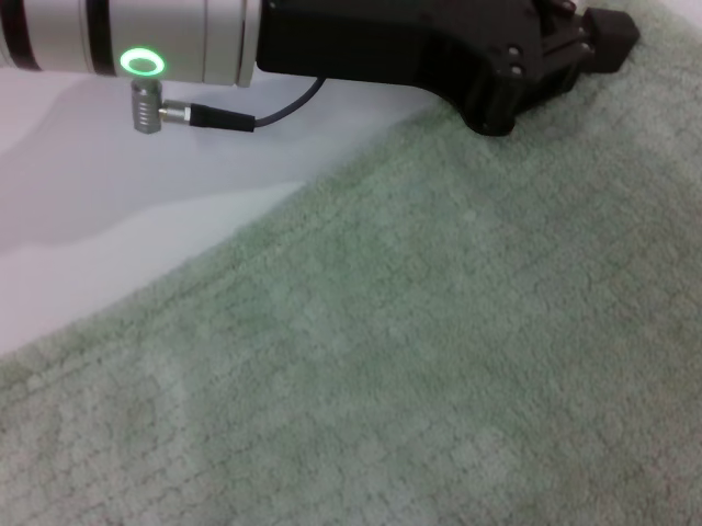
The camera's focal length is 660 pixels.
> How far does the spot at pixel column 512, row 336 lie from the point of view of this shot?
The spot at pixel column 512, row 336 lies at roughly 22.0 cm from the camera.
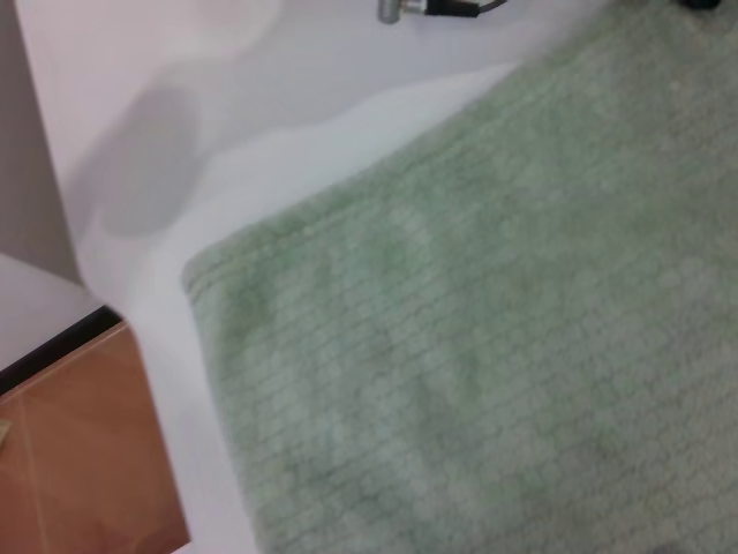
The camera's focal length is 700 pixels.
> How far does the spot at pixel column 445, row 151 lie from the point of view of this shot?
The spot at pixel column 445, row 151 lies at roughly 32.1 cm from the camera.
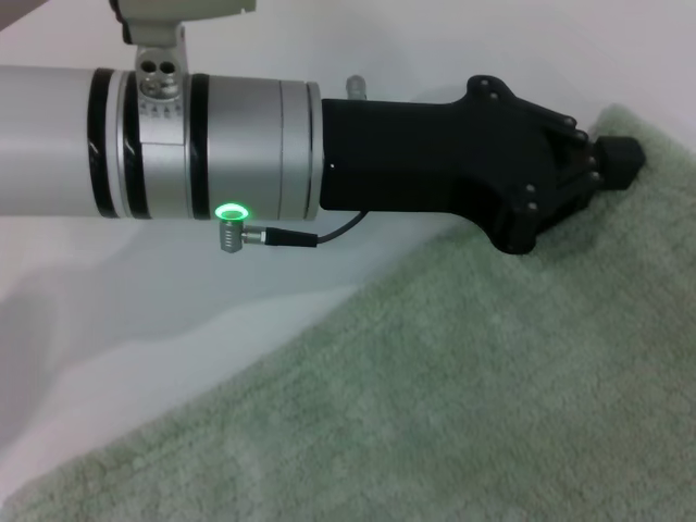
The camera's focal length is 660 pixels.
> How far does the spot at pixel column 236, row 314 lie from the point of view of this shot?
The spot at pixel column 236, row 314 lies at roughly 33.1 cm from the camera.
